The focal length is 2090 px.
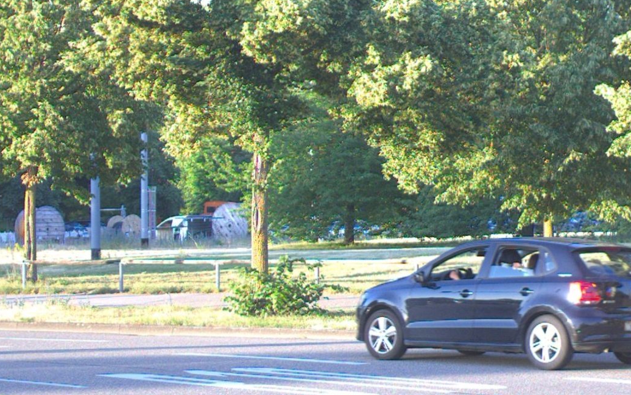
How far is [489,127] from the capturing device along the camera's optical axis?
33354 millimetres

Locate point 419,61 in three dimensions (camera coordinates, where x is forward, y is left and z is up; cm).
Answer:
(3212, -161, 207)

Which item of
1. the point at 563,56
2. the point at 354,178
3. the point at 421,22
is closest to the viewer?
the point at 421,22

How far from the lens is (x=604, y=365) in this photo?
854 inches

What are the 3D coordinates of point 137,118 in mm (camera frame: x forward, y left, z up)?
(44963, 3797, 1677)

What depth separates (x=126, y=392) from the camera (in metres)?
19.2

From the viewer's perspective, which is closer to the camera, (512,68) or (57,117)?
(512,68)

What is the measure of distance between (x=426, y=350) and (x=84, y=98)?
922 inches

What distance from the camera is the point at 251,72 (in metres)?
33.5

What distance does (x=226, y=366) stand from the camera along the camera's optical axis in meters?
23.0

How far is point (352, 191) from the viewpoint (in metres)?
78.3

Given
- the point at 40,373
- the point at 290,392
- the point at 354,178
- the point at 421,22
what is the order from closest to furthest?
the point at 290,392, the point at 40,373, the point at 421,22, the point at 354,178

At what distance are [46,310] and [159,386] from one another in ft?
55.4

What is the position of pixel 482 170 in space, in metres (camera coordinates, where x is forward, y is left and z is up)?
(41.29, -3.30, 0.52)

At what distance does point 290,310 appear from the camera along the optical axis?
1312 inches

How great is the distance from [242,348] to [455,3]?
45.3 feet

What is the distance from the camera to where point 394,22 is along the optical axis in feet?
106

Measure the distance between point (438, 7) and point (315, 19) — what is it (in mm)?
2154

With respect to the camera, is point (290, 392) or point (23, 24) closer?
point (290, 392)

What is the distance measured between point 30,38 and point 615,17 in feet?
42.3

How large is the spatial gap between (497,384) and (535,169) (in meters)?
18.3

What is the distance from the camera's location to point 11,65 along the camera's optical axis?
147ft

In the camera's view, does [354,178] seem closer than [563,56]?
No
